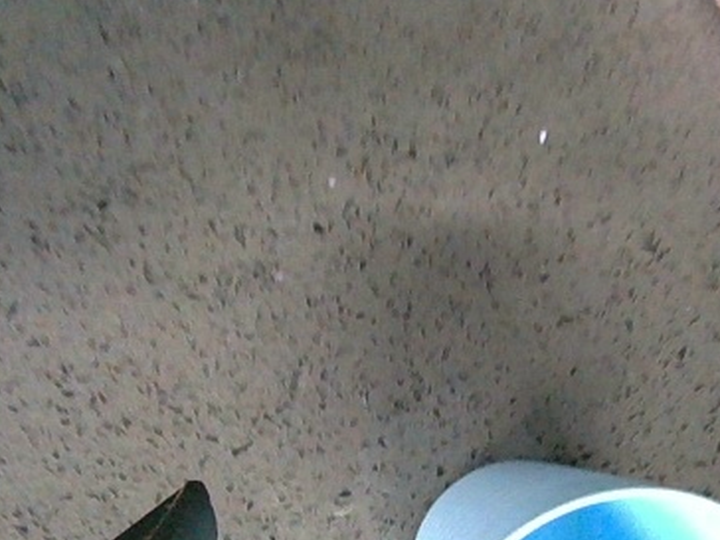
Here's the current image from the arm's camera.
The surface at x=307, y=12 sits 22 cm from the camera.
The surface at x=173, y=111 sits 21 cm from the camera.
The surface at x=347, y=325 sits 21 cm from the camera.
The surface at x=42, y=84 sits 21 cm from the camera.
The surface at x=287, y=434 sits 21 cm from the camera.
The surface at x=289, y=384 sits 21 cm from the camera.
